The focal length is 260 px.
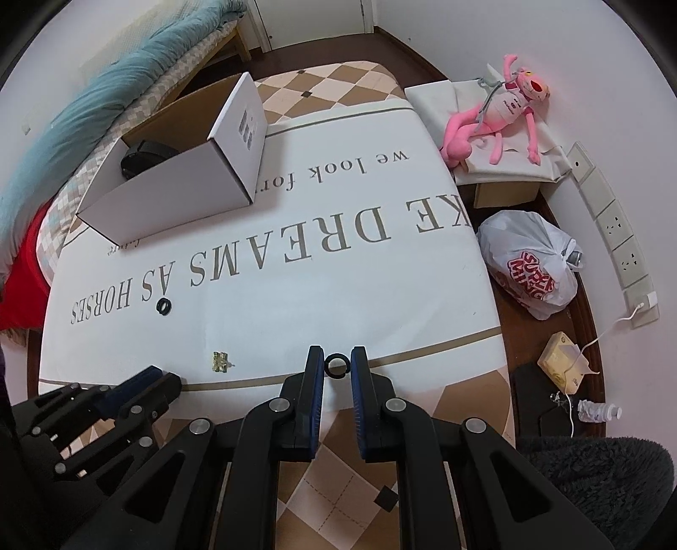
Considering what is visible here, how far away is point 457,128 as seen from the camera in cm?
49.5

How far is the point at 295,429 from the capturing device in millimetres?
68

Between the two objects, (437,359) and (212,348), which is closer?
(437,359)

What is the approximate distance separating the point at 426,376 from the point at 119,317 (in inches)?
10.06

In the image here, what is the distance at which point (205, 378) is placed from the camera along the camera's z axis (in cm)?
14.9

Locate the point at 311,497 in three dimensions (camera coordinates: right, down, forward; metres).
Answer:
(-0.014, 0.122, 0.115)

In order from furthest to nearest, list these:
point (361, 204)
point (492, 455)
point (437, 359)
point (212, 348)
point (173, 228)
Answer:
point (173, 228)
point (361, 204)
point (212, 348)
point (437, 359)
point (492, 455)

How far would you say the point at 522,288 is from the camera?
1.421 feet

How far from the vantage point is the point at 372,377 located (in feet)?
0.31

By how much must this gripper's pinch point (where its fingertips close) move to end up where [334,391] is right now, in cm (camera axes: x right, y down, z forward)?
(-0.2, 2.1, 0.8)

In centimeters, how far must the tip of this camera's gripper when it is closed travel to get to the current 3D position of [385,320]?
3.7

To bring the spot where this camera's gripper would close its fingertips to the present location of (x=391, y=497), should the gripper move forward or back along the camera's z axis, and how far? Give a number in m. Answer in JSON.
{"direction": "back", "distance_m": 0.019}

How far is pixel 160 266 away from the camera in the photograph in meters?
0.19

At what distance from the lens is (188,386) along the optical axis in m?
0.15

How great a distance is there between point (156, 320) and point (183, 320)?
31 mm

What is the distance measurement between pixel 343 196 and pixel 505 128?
0.68 m

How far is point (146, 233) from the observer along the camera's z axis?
20.1 centimetres

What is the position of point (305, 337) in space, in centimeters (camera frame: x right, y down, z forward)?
(-1.8, 2.9, 15.0)

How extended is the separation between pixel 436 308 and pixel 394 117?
19.1 cm

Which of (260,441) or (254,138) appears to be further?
(254,138)

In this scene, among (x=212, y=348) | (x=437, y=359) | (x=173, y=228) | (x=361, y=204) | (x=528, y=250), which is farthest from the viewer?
(x=528, y=250)

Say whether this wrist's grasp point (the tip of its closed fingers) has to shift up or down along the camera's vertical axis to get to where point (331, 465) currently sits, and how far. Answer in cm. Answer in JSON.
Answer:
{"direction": "down", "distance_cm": 6.3}

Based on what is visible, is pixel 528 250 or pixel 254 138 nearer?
pixel 254 138

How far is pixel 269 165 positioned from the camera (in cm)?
20.8

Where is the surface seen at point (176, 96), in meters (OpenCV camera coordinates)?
(-0.615, -0.740, 0.658)

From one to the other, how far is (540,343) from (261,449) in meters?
0.71

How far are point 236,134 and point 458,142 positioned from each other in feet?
1.46
